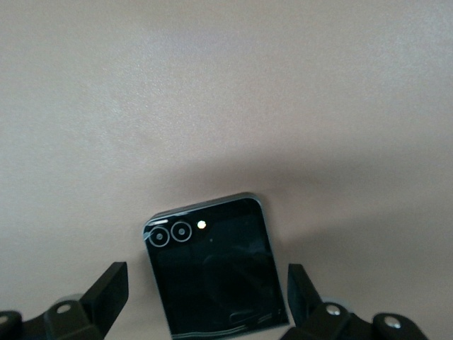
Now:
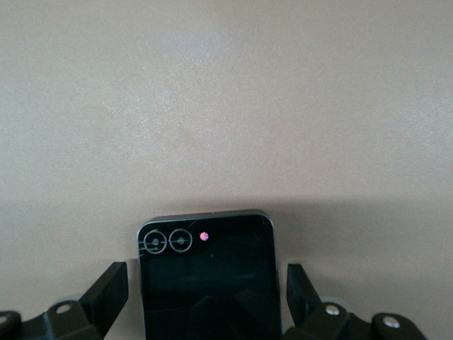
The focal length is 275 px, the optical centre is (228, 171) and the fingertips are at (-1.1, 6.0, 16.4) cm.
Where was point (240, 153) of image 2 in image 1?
[198, 140]
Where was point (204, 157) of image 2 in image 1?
[166, 153]
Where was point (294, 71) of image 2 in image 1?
[226, 52]
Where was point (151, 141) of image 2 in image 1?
[114, 150]
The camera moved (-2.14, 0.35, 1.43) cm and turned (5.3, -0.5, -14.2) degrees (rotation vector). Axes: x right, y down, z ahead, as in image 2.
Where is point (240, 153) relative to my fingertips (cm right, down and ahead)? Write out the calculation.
Match in image 1: (198, 140)
Lens distortion: small
Corrected for the turn = (198, 140) rotated by (-5.3, 0.5, 14.2) degrees = (206, 159)
Disparity in x = 206 − 240 = -34 px
Pixels from centre = 206 − 228 = -22 px
Depth = (focal length × move right − pixels from centre × move ahead) / disparity = (275 × (-2.14) − (-22) × 1.43) / (-34) = (-588.5 − (-31.46)) / (-34) = -557.04 / (-34) = 16.4 cm
Right of the camera = (x − centre x) × depth / focal length = (240 − 228) × 16.4 / 275 = 0.7 cm
Down from the camera = (y − centre y) × depth / focal length = (153 − 171) × 16.4 / 275 = -1.1 cm
Offset = (right, down, depth) − fingertips = (0.7, -1.1, 16.4) − (-1.1, 6.0, 16.4) = (1.8, -7.1, 0.0) cm
Between the fingers? no
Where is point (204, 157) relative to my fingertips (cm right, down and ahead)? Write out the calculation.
Match in image 1: (166, 153)
Lens distortion: small
Corrected for the turn = (166, 153) rotated by (-5.3, 0.5, 14.2) degrees = (172, 164)
Disparity in x = 172 − 204 = -32 px
Pixels from centre = 172 − 228 = -56 px
Depth = (focal length × move right − pixels from centre × move ahead) / disparity = (275 × (-2.14) − (-56) × 1.43) / (-32) = (-588.5 − (-80.08)) / (-32) = -508.42 / (-32) = 15.9 cm
Right of the camera = (x − centre x) × depth / focal length = (204 − 228) × 15.9 / 275 = -1.4 cm
Down from the camera = (y − centre y) × depth / focal length = (157 − 171) × 15.9 / 275 = -0.8 cm
Offset = (right, down, depth) − fingertips = (-1.4, -0.8, 15.9) − (-1.1, 6.0, 16.4) = (-0.3, -6.8, -0.5) cm
Between the fingers? no
